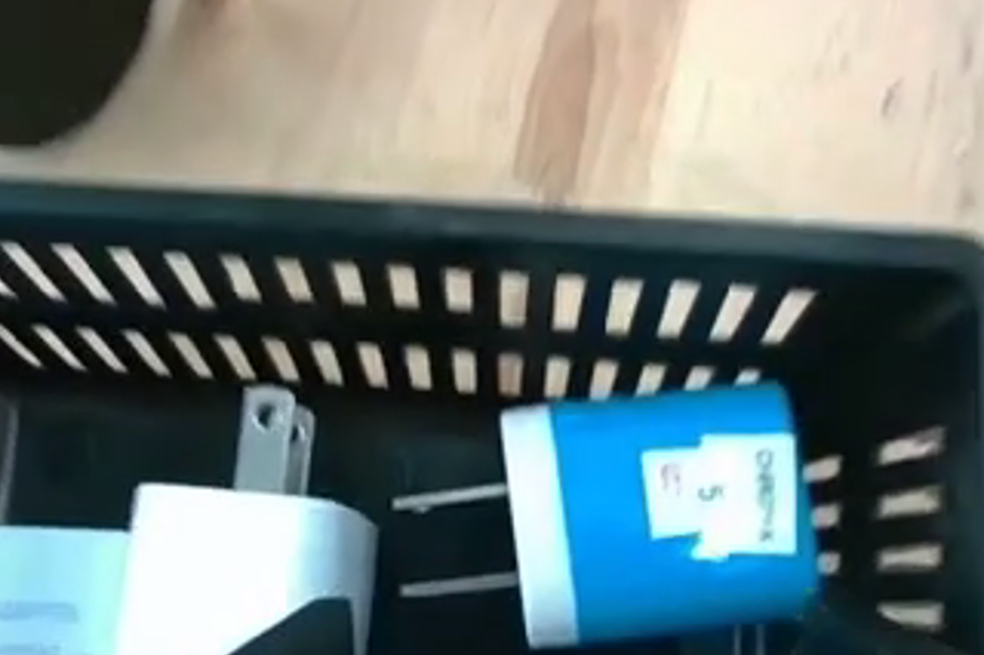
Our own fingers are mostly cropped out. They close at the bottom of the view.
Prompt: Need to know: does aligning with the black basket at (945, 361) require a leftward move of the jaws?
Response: No.

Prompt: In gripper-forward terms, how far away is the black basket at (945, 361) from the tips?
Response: 0.016 m.

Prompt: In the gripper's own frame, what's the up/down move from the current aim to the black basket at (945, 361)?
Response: 0.027 m up.

